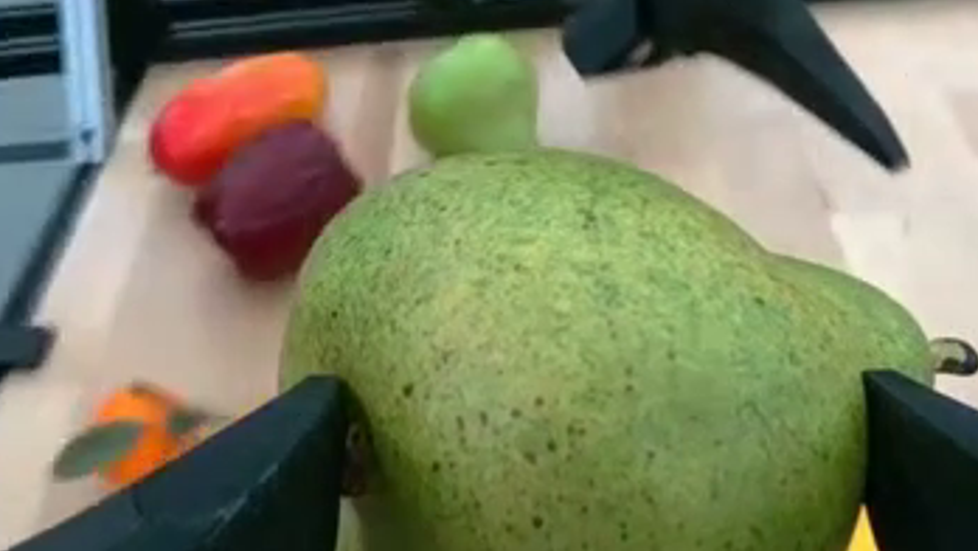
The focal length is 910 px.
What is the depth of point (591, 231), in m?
0.10
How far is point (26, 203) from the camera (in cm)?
191.7
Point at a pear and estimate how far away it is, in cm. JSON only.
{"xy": [600, 364], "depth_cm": 9.1}
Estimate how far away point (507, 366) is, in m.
0.09
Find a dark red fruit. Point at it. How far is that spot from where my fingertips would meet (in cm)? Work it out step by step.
Where the fingertips would meet: pixel (595, 407), depth: about 10.9 cm
Dark red fruit: pixel (282, 186), depth: about 44.7 cm
Forward = object depth - fingertip depth = 44.7 - 10.9 = 33.8 cm
Right of the fingertips: about -12.1 cm
Down from the fingertips: about -5.1 cm
Distance = sqrt(forward^2 + right^2 + down^2) = sqrt(33.8^2 + (-12.1)^2 + (-5.1)^2) = 36.3 cm
